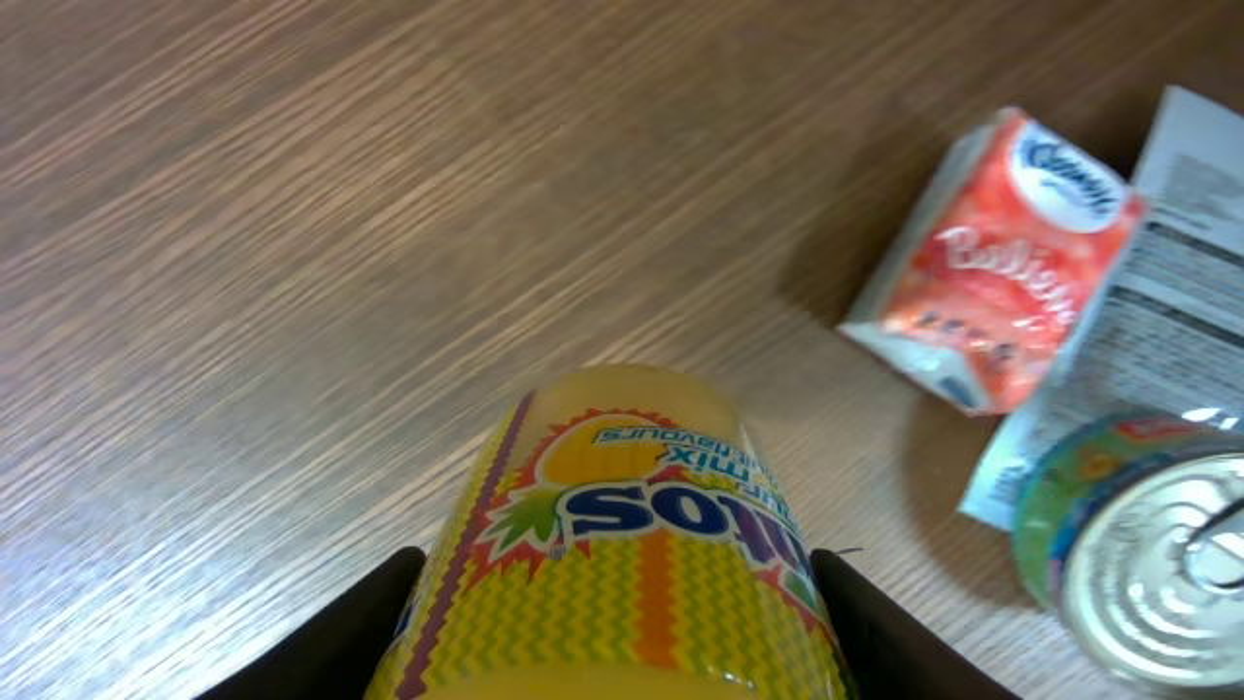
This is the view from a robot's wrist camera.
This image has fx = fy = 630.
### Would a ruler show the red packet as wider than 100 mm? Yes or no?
No.

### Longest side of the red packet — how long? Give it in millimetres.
76 mm.

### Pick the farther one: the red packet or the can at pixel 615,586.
The red packet.

